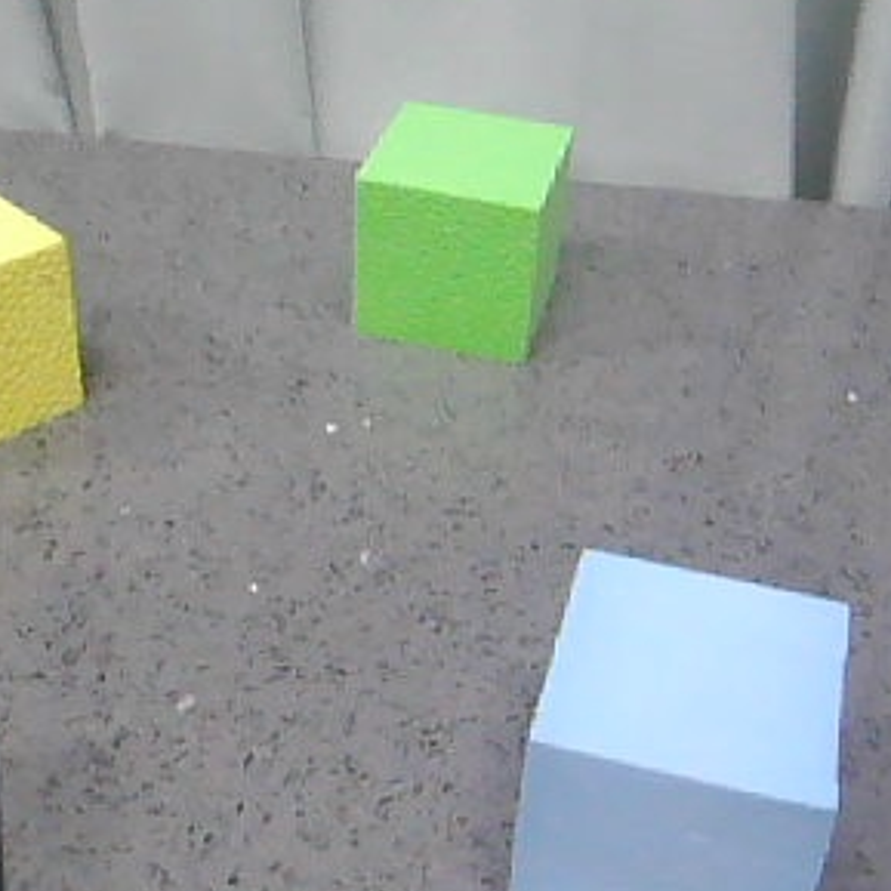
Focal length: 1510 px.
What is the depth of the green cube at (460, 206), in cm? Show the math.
Physical size ≈ 8.2 cm
Opposite edges: (436, 345), (477, 111)
Apparent size = sqrt((477 - 436)^2 + (345 - 111)^2) = 238 px
Distance = focal length * physical size / apparent size = 1510 * 8.2 / 238 = 52.0 cm
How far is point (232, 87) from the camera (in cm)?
59.9
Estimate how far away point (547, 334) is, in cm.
52.5
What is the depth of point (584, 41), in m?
0.59
